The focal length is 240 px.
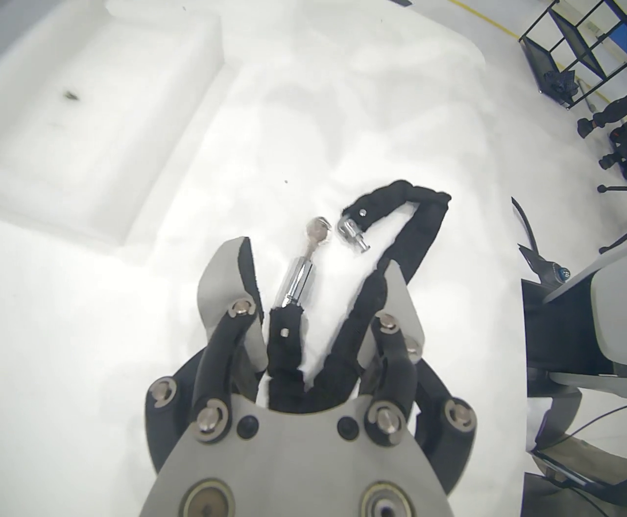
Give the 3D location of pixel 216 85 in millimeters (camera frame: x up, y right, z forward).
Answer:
(206, -97, 263)

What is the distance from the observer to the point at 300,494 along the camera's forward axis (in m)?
0.05

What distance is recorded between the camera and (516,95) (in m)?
1.61

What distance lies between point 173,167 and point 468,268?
33.8 cm

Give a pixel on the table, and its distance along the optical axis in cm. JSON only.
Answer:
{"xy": [123, 342], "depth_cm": 17.5}

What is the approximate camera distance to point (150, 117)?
18.9 cm

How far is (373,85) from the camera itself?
1.040 ft

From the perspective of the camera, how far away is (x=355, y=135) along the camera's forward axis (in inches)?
11.23

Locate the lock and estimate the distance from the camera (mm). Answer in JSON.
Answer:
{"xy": [421, 221], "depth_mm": 250}

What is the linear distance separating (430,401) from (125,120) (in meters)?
0.26

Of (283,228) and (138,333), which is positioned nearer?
(138,333)

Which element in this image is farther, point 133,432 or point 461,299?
point 461,299

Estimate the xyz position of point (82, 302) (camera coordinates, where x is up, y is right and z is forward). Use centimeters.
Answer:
(-3.2, -17.2, 17.6)

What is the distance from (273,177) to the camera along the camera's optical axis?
245 mm

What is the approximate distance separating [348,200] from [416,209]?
0.09 m

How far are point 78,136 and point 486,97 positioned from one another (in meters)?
0.57

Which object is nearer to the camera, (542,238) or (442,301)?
(442,301)

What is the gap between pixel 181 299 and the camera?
0.636 feet

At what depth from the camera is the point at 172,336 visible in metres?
0.18
